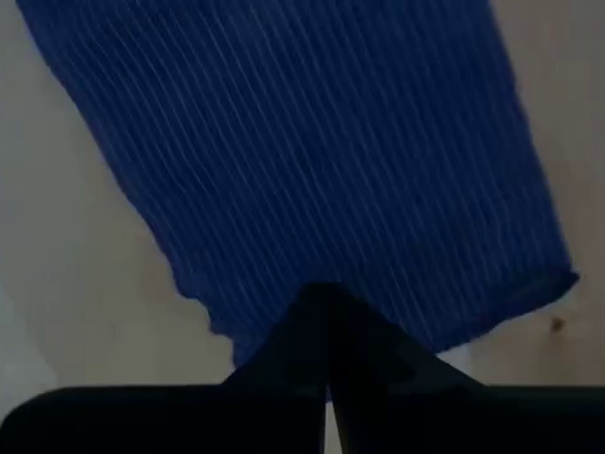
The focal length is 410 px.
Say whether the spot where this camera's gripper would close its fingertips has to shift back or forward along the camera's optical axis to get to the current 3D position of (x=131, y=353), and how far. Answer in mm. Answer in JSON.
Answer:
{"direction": "forward", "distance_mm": 25}

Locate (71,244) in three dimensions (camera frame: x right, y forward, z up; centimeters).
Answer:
(-7.2, 12.4, -0.5)

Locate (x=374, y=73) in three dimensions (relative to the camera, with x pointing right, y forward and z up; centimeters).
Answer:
(1.9, 10.6, 3.9)

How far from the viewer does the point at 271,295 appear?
0.12m

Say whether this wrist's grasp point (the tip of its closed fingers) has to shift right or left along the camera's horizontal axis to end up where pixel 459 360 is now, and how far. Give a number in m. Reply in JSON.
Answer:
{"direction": "right", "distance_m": 0.040}

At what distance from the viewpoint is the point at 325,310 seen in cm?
8.6

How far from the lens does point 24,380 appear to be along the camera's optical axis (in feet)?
0.46

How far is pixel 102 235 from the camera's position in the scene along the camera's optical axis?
0.12 m

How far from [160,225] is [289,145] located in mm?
45

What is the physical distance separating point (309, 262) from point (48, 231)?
8.1 centimetres

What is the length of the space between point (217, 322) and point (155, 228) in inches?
1.36

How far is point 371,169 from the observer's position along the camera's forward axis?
11.2 centimetres

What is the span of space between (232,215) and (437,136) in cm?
6.0

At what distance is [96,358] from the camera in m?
0.14

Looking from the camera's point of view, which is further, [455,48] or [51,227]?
[51,227]

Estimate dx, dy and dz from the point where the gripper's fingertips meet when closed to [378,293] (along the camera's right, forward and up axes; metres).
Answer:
(0.015, 0.012, 0.000)

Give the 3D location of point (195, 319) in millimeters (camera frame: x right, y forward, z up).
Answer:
(-34, 129, -29)

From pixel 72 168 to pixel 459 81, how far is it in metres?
0.11

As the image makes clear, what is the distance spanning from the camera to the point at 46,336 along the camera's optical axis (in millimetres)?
134

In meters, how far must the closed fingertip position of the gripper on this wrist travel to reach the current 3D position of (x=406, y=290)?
0.03

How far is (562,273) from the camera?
0.12 meters

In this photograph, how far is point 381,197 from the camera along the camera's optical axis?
0.375 feet

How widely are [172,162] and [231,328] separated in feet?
0.18
